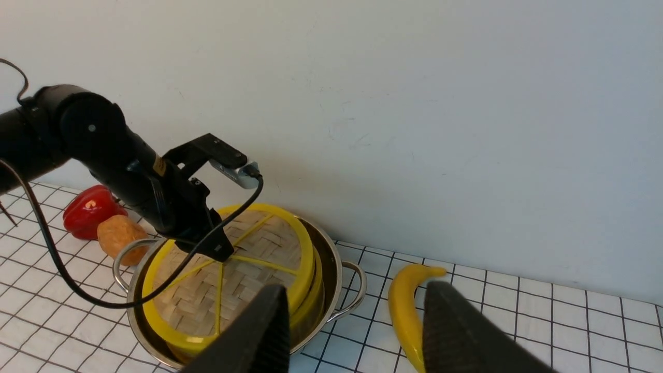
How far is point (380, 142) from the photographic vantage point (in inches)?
24.91

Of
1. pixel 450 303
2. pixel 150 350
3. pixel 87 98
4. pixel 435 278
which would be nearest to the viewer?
pixel 450 303

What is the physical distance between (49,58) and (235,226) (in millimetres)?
379

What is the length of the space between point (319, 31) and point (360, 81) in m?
0.077

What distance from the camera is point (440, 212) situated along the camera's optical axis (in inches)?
26.89

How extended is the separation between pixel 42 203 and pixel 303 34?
2.176 ft

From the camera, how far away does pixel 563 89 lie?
0.521m

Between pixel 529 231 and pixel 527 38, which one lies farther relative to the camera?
pixel 529 231

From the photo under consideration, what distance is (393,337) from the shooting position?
64.2 cm

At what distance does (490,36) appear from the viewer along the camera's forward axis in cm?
50.6

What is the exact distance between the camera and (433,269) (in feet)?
2.338

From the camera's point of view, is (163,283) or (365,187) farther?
(365,187)

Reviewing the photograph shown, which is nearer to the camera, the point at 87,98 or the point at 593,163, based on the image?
the point at 87,98

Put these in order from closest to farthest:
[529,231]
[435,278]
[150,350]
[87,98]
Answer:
[87,98] < [150,350] < [529,231] < [435,278]

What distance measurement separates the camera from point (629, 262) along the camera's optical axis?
0.648 meters

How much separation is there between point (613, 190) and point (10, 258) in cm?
93.7

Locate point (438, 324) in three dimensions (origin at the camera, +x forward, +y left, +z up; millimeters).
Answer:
(103, -21, -28)

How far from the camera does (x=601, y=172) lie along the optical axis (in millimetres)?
573

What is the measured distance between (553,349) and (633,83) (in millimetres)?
350

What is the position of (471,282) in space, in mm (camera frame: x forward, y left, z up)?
(712, -197, -133)

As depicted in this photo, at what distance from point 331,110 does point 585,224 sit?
1.215 feet

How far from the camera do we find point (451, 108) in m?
0.572

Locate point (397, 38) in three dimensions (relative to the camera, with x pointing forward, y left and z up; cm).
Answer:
(53.5, -6.4, 17.8)
